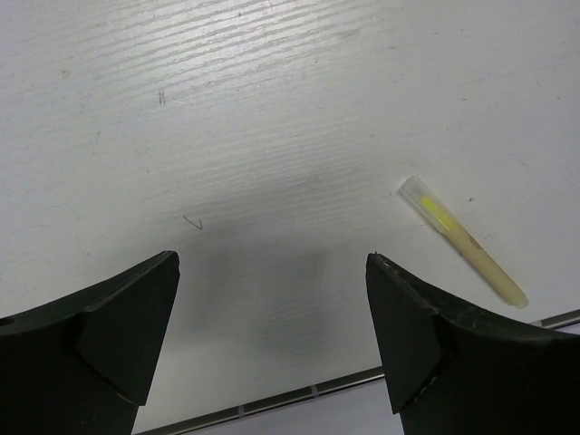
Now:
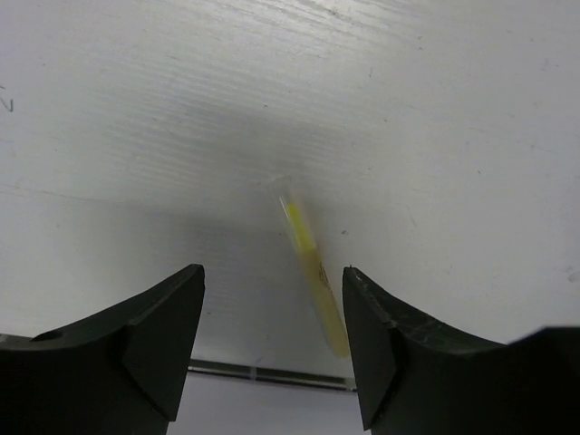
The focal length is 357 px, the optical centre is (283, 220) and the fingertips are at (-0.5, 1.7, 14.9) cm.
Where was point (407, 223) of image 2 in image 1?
[519, 167]
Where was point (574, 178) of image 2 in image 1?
out of view
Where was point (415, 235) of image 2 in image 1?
[531, 173]
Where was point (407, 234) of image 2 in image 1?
[523, 176]
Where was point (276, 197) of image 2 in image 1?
[409, 197]
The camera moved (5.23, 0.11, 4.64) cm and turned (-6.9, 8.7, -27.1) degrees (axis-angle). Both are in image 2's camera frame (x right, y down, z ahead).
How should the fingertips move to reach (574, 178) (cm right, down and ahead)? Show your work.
Same point in image 1: out of view, so can't triangulate
Estimated depth ≈ 18.4 cm
Right of the camera ≈ 15.2 cm
Down from the camera ≈ -2.2 cm
Offset = (right, down, depth) - fingertips = (15.2, -2.2, 18.4) - (-0.5, 1.7, 14.9) = (15.7, -3.9, 3.5) cm
Between the fingers? no
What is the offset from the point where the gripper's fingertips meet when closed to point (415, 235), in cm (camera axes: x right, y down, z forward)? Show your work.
Same point in image 1: (531, 173)
Lens distortion: too large to triangulate
Estimated depth ≈ 19.4 cm
Right of the camera = (x - centre x) · depth / focal length = (415 - 283) · 19.4 / 357 = 7.2 cm
Down from the camera = (y - centre y) · depth / focal length = (235 - 220) · 19.4 / 357 = 0.8 cm
Offset = (right, down, depth) - fingertips = (7.2, 0.8, 19.4) - (-0.5, 1.7, 14.9) = (7.7, -0.9, 4.5) cm
Between the fingers? no
